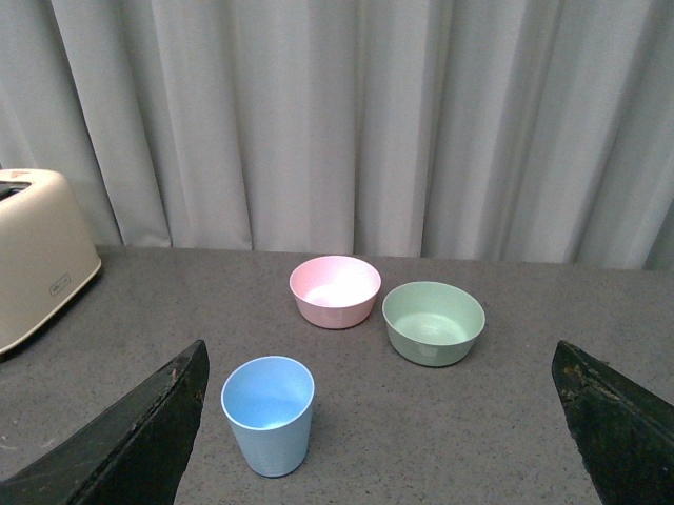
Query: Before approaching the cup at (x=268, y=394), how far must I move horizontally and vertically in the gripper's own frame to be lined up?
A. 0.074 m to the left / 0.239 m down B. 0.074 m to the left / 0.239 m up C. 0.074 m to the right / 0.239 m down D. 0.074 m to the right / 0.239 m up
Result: A
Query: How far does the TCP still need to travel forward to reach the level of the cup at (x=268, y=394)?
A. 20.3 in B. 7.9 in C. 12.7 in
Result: B
